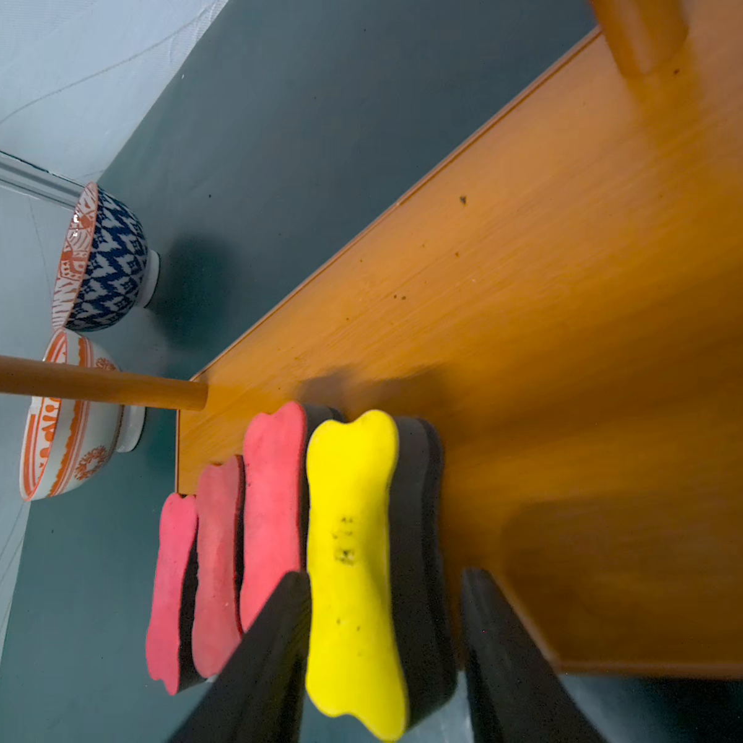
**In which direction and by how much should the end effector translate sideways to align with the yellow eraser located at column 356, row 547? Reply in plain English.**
The TCP must translate sideways to align with the yellow eraser located at column 356, row 547, by 0.3 inches left.

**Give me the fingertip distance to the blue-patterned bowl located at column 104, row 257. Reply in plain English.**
Measured at the fingertips, my distance to the blue-patterned bowl located at column 104, row 257 is 12.3 inches.

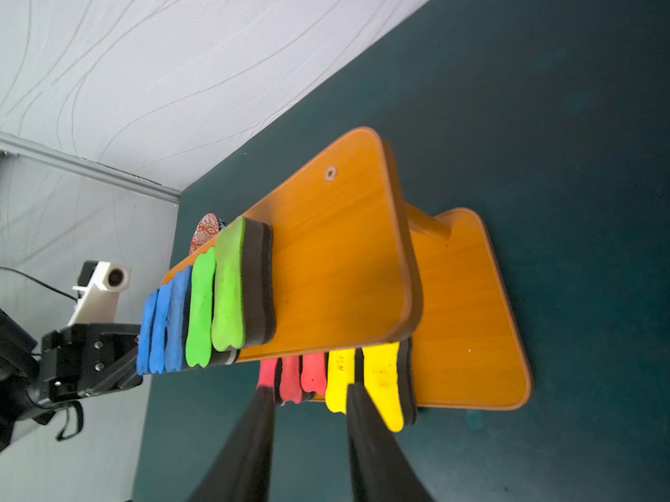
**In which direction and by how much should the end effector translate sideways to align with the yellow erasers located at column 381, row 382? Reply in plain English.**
The TCP must translate sideways to align with the yellow erasers located at column 381, row 382, by 2.4 inches right.

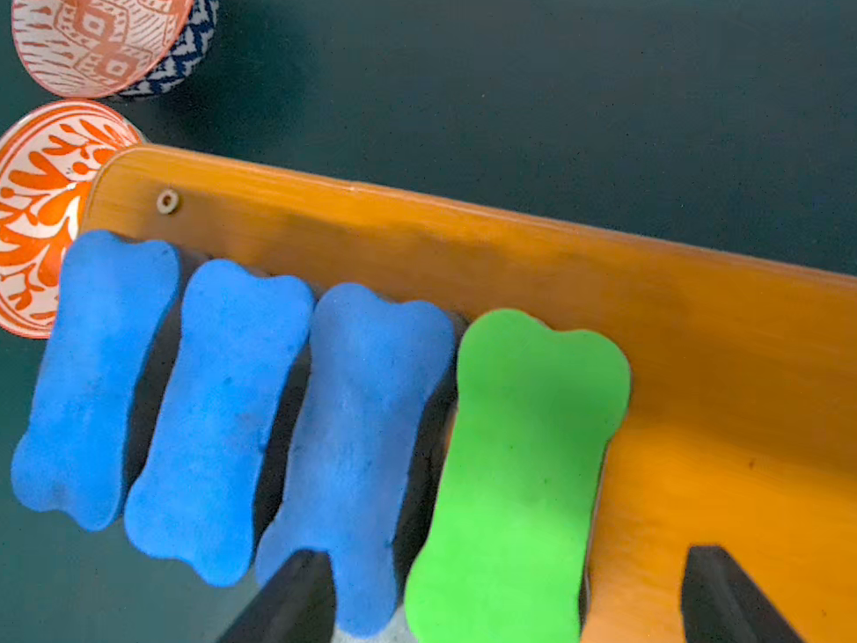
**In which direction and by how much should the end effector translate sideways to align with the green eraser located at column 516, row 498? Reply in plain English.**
The TCP must translate sideways to align with the green eraser located at column 516, row 498, by 0.1 inches right.

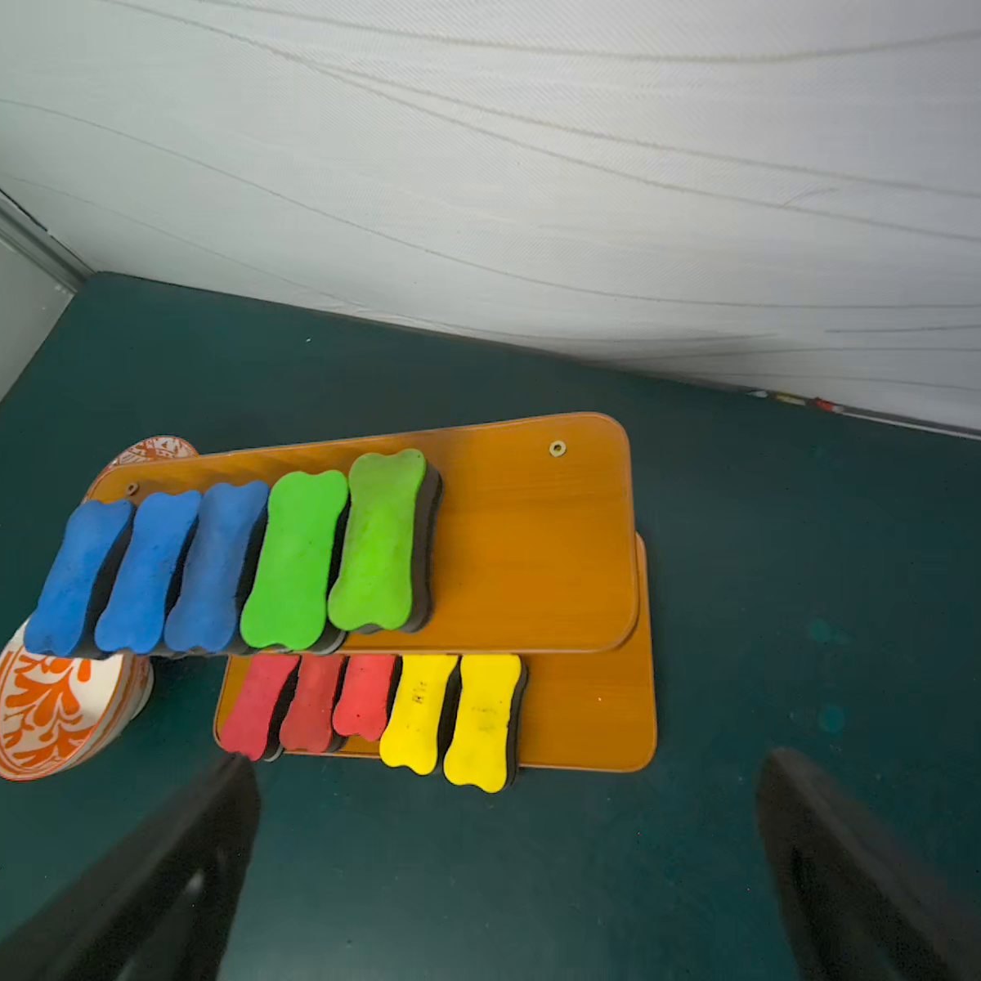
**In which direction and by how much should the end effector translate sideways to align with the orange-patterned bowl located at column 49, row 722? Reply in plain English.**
The TCP must translate sideways to align with the orange-patterned bowl located at column 49, row 722, by 12.1 inches left.

